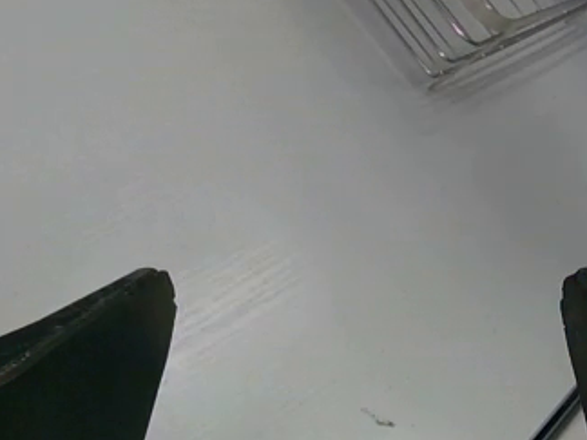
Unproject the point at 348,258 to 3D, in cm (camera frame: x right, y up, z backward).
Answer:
(3.7, -2.4, -46.1)

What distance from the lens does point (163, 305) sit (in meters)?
0.150

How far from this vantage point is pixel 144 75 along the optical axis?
46.4cm

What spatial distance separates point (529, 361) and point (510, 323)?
0.096 ft

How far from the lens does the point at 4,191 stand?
0.396m

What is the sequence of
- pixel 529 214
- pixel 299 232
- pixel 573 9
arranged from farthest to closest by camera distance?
pixel 573 9 > pixel 529 214 > pixel 299 232

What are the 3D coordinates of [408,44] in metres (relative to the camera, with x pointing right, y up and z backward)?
(0.096, 0.147, -0.579)

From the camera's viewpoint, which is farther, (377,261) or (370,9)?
(370,9)

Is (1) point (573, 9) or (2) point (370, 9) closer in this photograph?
(2) point (370, 9)

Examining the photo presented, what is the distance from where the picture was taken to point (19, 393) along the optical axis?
96 mm

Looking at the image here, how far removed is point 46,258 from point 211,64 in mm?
176

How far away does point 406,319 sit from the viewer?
0.456m

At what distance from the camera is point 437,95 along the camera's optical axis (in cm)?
56.6

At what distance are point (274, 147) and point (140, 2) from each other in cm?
13.3

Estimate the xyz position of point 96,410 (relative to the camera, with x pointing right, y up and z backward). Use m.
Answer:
(-0.031, -0.030, -0.118)

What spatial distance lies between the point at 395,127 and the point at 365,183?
63 mm

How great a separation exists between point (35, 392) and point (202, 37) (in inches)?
16.72

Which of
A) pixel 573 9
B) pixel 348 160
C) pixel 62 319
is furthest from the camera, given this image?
pixel 573 9

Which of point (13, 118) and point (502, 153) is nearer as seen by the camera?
point (13, 118)

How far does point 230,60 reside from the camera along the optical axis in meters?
0.497

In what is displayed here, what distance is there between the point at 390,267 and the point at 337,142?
0.322ft

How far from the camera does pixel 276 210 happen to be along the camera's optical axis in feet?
1.494

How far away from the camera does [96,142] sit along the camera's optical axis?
0.430 metres
